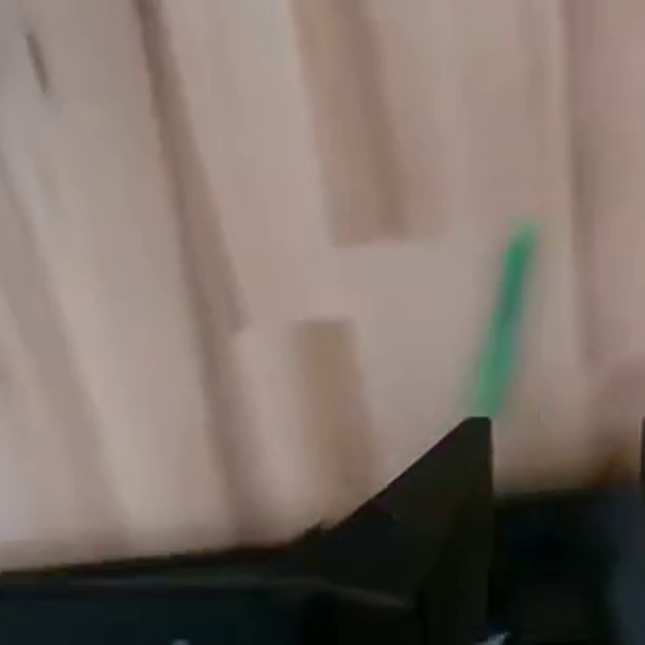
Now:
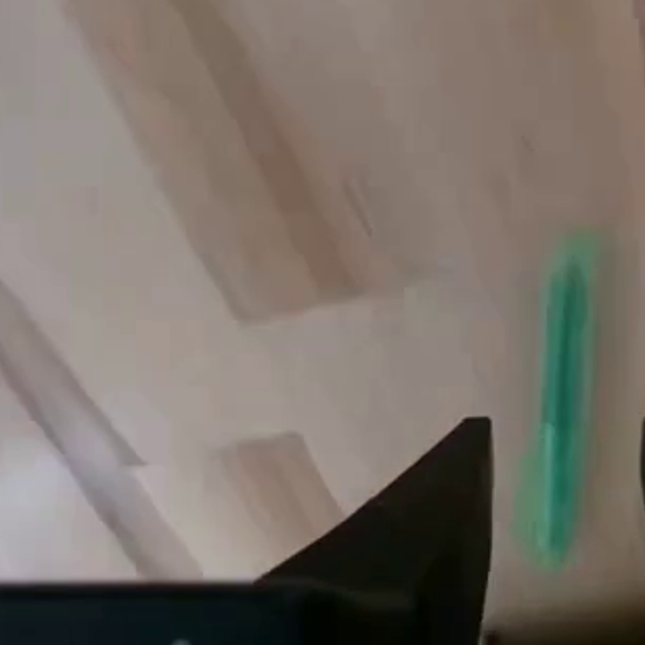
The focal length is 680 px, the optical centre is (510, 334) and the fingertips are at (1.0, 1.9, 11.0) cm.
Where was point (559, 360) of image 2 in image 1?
[509, 291]
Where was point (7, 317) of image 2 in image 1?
[206, 219]
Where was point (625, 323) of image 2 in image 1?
[548, 276]
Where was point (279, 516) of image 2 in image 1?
[317, 378]
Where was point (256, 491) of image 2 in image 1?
[311, 357]
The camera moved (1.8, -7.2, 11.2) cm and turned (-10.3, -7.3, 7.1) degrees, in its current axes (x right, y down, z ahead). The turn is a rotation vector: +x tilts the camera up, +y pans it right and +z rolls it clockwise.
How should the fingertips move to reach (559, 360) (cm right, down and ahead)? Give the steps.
In image 1: (509, 291)
Lens distortion: small
With the camera's turn undone = (509, 291) rotated by (10.3, 7.3, -7.1) degrees = (584, 160)
Shift in y = 160 - 360 = -200 px
Pixels from centre = 160 - 334 = -174 px
Depth = (focal length * move down - pixels from centre * move ahead) / shift = (680 * (-7.2) - (-174) * 11.2) / (-200) = (-4896 - (-1948.8)) / (-200) = -2947.2 / (-200) = 14.7 cm
Right of the camera = (x - centre x) * depth / focal length = (559 - 510) * 14.7 / 680 = 1.1 cm
Down from the camera = (y - centre y) * depth / focal length = (360 - 334) * 14.7 / 680 = 0.6 cm
From the fingertips = (right, down, depth) - fingertips = (1.1, 0.6, 14.7) - (1.0, 1.9, 11.0) = (0.1, -1.3, 3.7) cm
Is that point where the fingertips would close? no
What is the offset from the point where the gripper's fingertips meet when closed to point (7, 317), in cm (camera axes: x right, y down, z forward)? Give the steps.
In image 1: (206, 219)
Lens distortion: small
With the camera's turn undone = (206, 219) rotated by (10.3, 7.3, -7.1) degrees = (276, 131)
Shift in x = 276 - 7 = 269 px
Pixels from centre = 276 - 510 = -234 px
Depth = (focal length * move right - pixels from centre * move ahead) / shift = (680 * 1.8 - (-234) * 11.2) / 269 = (1224 - (-2620.8)) / 269 = 3844.8 / 269 = 14.3 cm
Right of the camera = (x - centre x) * depth / focal length = (7 - 510) * 14.3 / 680 = -10.6 cm
Down from the camera = (y - centre y) * depth / focal length = (317 - 334) * 14.3 / 680 = -0.4 cm
From the fingertips = (right, down, depth) - fingertips = (-10.6, -0.4, 14.3) - (1.0, 1.9, 11.0) = (-11.6, -2.3, 3.3) cm
Is that point where the fingertips would close? no
